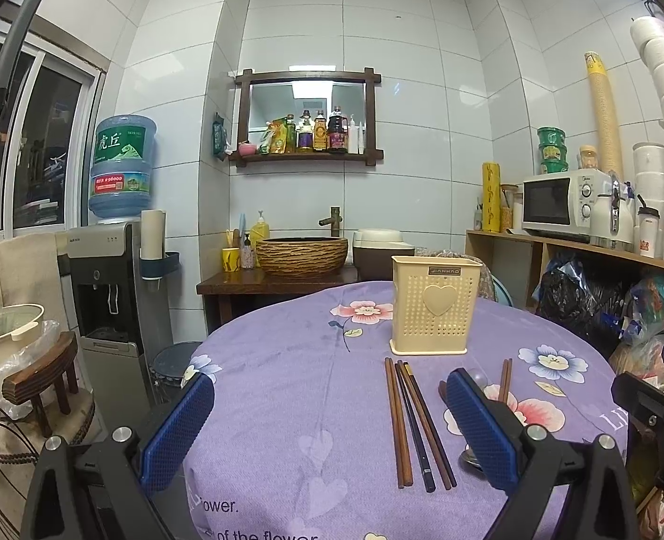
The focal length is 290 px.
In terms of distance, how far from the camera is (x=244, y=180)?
140.8cm

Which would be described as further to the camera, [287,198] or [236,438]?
[287,198]

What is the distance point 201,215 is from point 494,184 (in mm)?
1366

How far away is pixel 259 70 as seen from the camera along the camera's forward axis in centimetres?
131.3

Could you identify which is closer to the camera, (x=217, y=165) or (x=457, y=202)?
(x=217, y=165)

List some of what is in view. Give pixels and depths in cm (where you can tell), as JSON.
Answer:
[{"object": "microwave", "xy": [562, 202], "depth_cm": 83.2}, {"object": "water dispenser", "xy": [112, 274]}, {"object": "basin", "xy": [302, 254], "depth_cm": 104.7}, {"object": "cream perforated utensil holder", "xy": [433, 312], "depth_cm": 43.4}, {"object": "purple flowered tablecloth", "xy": [292, 397], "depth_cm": 33.4}, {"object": "stool", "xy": [46, 374]}]

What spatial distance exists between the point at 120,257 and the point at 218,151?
2.028ft

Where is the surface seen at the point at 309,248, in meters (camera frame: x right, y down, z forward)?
(-0.082, -0.080, 1.045)

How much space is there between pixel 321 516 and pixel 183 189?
3.753 ft

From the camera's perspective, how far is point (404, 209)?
1472 millimetres

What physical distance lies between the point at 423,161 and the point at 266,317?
124.2 cm

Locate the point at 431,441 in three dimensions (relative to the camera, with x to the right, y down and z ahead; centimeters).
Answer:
(10.3, 17.3, 24.6)

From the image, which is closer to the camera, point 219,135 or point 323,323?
point 323,323

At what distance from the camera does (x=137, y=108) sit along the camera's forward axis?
3.038ft

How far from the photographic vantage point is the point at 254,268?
4.288ft

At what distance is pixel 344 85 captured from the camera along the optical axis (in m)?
1.354

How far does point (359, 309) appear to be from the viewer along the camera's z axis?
2.243 feet

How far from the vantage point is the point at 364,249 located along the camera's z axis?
1.012 metres
